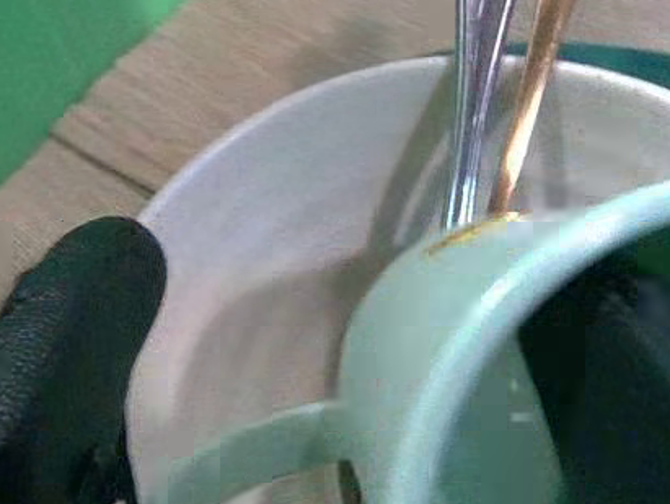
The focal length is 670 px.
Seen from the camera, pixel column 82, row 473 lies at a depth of 7 cm.
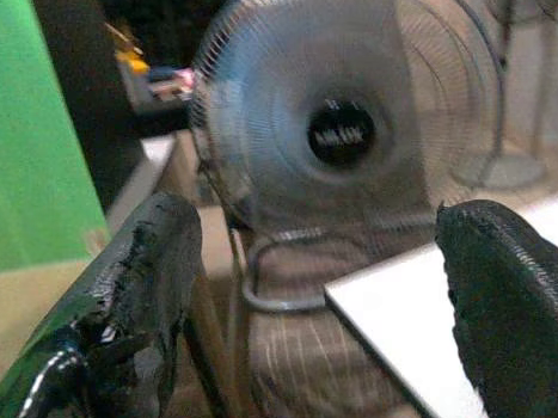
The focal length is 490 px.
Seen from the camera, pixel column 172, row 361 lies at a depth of 8 cm.
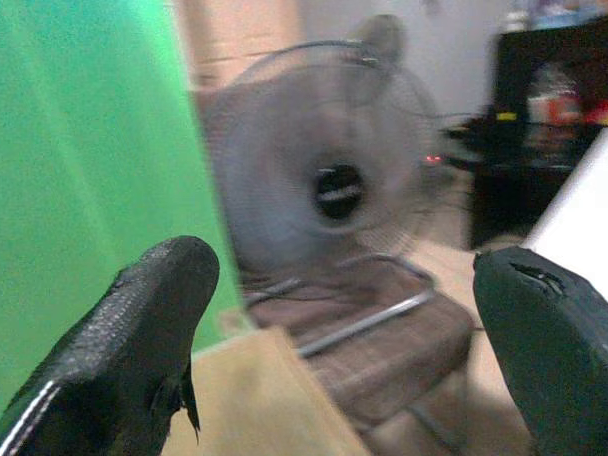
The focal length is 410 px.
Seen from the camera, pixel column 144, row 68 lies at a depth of 28 cm.
